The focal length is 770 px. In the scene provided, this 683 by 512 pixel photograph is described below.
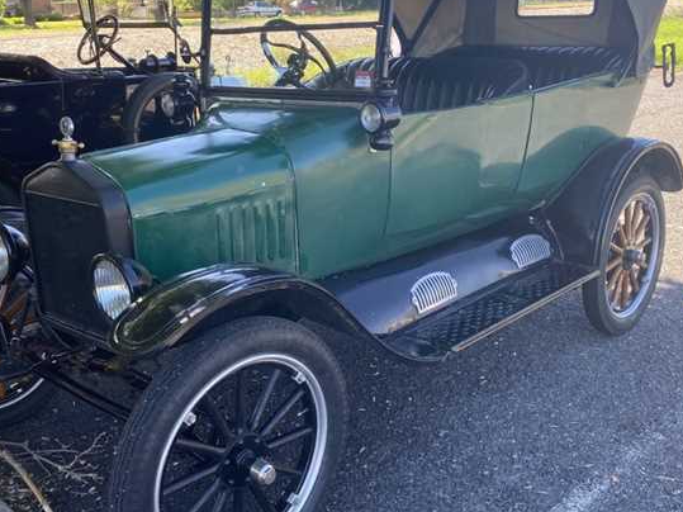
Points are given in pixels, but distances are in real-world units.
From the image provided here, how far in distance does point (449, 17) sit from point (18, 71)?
314cm

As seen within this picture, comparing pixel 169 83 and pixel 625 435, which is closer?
pixel 625 435

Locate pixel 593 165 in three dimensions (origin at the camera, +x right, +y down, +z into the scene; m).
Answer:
(1.37, -0.49, 4.23)

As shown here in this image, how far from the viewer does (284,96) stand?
342 centimetres

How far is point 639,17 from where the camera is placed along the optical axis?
4.24m

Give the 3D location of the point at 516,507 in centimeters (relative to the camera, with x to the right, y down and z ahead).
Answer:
(62, 90, 279)

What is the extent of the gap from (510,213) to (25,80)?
11.9 feet

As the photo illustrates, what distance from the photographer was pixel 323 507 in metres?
2.78

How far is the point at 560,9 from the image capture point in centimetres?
469

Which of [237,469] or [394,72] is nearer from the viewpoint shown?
[237,469]

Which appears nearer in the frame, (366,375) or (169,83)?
(366,375)

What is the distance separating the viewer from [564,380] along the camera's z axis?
3.74 m

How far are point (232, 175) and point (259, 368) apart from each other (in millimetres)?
739

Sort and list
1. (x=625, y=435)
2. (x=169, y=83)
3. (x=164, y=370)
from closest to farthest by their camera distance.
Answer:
(x=164, y=370), (x=625, y=435), (x=169, y=83)

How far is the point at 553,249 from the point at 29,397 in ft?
8.81

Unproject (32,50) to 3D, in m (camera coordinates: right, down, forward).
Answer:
(-6.32, -4.21, 15.50)

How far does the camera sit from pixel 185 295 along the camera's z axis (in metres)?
2.29

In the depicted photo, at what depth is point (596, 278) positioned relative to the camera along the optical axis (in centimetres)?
402

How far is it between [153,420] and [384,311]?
1300 mm

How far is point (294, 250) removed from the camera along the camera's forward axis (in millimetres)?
3019

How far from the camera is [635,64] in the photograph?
440 centimetres

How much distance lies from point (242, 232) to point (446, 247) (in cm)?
125

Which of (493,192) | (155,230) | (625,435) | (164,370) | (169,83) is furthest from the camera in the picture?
(169,83)
